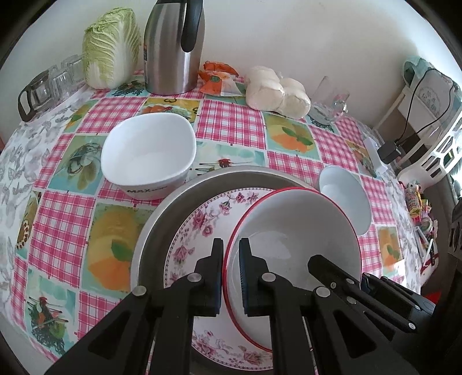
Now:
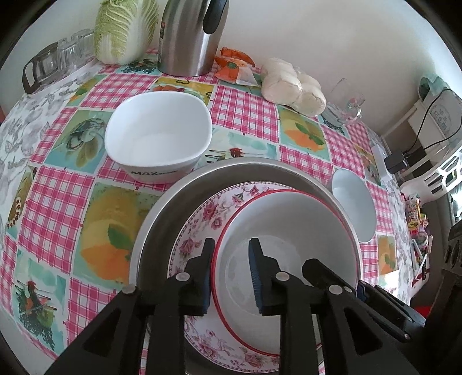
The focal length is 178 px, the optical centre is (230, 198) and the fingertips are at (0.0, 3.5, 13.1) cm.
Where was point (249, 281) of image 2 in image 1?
[240, 282]
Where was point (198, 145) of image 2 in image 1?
[184, 161]
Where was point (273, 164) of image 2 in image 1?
[259, 171]
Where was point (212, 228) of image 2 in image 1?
[203, 235]
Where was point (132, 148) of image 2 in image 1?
[126, 169]
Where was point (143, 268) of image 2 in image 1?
[142, 276]
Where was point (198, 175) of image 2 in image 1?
[187, 188]
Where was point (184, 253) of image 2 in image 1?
[178, 259]
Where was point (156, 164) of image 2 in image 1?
[148, 181]
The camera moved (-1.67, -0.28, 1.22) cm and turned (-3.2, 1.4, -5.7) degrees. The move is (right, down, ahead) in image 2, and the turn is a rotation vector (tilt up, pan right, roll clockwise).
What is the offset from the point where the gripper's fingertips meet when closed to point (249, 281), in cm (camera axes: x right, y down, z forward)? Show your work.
Match in image 1: (240, 282)
Lens distortion: too large to triangulate
Depth ≈ 14.4 cm
Right of the camera ≈ 1.7 cm
Down from the camera ≈ 7.4 cm
From the fingertips = (right, down, depth) - fingertips = (1.7, 7.4, 14.4) - (0.0, 3.5, 13.1) = (1.7, 3.9, 1.3) cm
Between the fingers? no
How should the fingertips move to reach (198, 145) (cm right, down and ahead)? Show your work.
Match in image 1: (184, 161)
Lens distortion: small
With the camera's turn undone = (184, 161) rotated by (3.2, -1.4, 5.7) degrees = (183, 146)
Shift in x = 183 - 198 = -15 px
Pixels from centre = 183 - 230 = -47 px
Depth = (focal length * move right - pixels from centre * move ahead) / shift = (178 * (-1.67) - (-47) * 1.22) / (-15) = (-297.26 - (-57.34)) / (-15) = -239.92 / (-15) = 16.0 cm
Right of the camera ≈ -3.0 cm
Down from the camera ≈ -4.9 cm
From the fingertips = (right, down, depth) - fingertips = (-3.0, -4.9, 16.0) - (0.0, 3.5, 13.1) = (-3.0, -8.4, 2.9) cm
Between the fingers? no
